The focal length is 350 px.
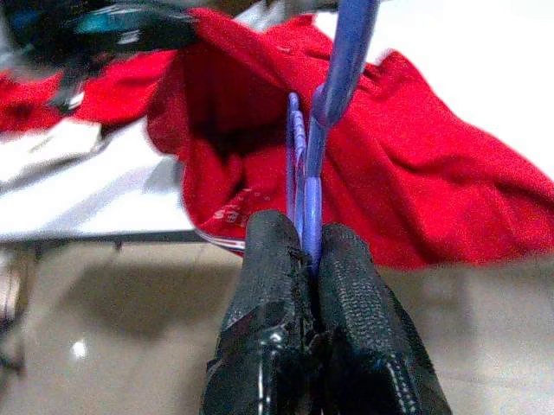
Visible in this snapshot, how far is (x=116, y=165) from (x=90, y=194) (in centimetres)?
5.7

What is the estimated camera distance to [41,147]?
522mm

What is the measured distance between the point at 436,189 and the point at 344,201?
0.196ft

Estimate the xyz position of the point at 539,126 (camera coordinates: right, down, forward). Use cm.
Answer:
(19.5, -5.9, 25.5)

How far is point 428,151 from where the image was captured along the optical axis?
0.23 m

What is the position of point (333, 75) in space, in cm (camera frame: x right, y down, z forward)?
(1.1, -2.4, 6.4)

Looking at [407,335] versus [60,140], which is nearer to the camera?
[407,335]

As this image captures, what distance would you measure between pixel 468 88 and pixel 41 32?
0.35 meters

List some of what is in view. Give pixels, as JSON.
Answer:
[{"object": "purple hanger", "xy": [345, 60]}]

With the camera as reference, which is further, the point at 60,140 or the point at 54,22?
the point at 60,140

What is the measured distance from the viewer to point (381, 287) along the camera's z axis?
6.6 centimetres

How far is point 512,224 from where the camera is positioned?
0.20 metres

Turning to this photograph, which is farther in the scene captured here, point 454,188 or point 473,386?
point 473,386

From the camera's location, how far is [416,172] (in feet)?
0.77

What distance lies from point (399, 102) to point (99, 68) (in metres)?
0.24

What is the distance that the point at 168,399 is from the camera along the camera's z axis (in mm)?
910

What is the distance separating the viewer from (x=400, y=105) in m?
0.30

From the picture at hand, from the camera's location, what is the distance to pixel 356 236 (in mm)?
84
